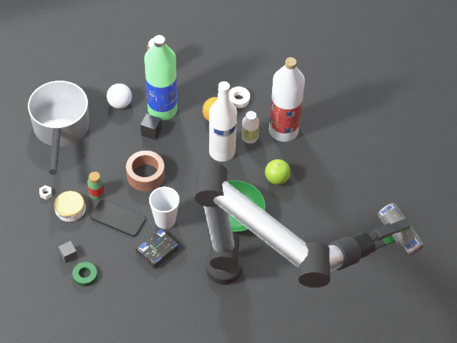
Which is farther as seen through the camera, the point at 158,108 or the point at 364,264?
the point at 158,108

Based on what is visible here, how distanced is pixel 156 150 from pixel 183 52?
0.379 meters

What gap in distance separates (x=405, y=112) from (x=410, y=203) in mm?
322

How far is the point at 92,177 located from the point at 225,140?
0.385 m

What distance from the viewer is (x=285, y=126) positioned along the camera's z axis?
3.143 m

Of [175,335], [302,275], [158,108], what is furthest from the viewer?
[158,108]

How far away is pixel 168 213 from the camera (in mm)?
2943

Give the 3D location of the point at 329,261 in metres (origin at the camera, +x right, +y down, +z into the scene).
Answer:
(0.235, 0.209, 2.550)

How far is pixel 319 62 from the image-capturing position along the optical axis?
11.076 feet

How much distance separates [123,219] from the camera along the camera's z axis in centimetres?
303.3

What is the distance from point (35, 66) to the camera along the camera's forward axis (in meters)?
3.345

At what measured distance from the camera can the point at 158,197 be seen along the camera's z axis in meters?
3.001

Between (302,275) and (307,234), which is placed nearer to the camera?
(302,275)

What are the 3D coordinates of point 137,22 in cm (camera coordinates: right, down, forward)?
(-28.7, -46.9, 345.3)

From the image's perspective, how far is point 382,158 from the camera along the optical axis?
3.176 m

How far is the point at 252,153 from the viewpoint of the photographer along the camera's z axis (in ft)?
10.423

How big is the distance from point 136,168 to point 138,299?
42.2cm
